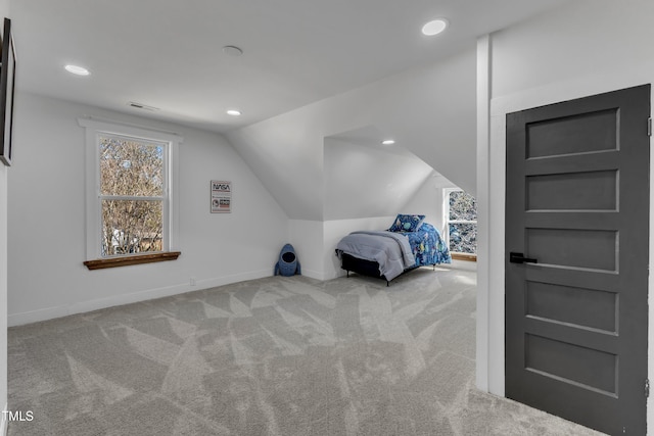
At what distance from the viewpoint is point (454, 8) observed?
6.01 ft

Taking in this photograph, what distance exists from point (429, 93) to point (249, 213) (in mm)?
3380

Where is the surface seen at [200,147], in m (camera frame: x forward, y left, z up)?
(4.54, 1.81, 1.01)

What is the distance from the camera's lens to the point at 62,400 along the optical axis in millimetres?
1959

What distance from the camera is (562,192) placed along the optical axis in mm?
1776

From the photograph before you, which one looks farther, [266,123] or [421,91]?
[266,123]

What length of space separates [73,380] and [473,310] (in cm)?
373

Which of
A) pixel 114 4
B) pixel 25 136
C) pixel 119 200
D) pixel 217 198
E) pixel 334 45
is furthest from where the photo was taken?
pixel 217 198

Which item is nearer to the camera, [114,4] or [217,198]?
[114,4]

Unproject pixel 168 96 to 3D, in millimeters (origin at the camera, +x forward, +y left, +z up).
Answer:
(3238, 1624, 1243)

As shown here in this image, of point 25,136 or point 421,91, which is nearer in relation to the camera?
point 421,91

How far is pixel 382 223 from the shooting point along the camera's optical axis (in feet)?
20.7

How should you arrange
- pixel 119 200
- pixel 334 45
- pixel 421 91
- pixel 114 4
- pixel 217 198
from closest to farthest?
pixel 114 4
pixel 334 45
pixel 421 91
pixel 119 200
pixel 217 198

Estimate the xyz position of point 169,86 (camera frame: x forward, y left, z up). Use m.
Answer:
(2.97, 1.48, 1.24)

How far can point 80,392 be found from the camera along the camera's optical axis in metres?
2.05

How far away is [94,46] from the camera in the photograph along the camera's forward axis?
7.36ft

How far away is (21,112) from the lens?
319 cm

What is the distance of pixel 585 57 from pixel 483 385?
2.01 meters

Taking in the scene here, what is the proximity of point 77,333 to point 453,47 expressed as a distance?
406 centimetres

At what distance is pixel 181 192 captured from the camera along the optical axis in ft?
14.3

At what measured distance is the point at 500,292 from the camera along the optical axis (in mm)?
1993

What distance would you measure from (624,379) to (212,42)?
10.3ft

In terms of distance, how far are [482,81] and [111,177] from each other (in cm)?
408
